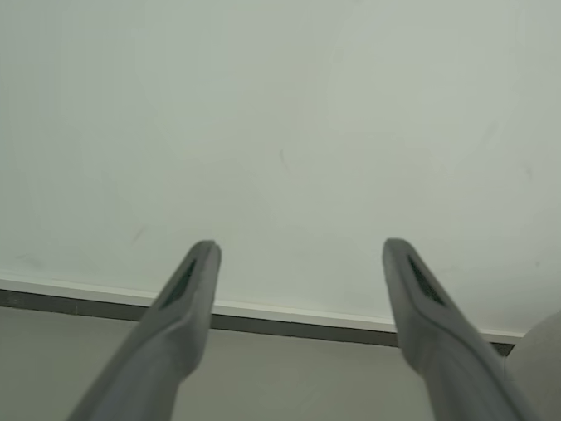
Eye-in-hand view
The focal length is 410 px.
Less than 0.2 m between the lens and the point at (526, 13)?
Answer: No
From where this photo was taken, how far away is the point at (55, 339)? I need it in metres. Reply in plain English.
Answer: Relative to the camera, the point at (55, 339) sits at a depth of 0.696 m.
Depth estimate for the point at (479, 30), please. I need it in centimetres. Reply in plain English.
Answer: The camera is separated from the point at (479, 30) by 57.6 cm.
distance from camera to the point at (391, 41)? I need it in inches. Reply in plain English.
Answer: Measured from the camera, the point at (391, 41) is 22.7 in away.
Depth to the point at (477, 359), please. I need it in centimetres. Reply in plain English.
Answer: The camera sees the point at (477, 359) at a depth of 6.9 cm.
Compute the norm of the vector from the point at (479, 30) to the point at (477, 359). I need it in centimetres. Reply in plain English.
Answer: Straight-line distance, the point at (479, 30) to the point at (477, 359): 63.5 cm.
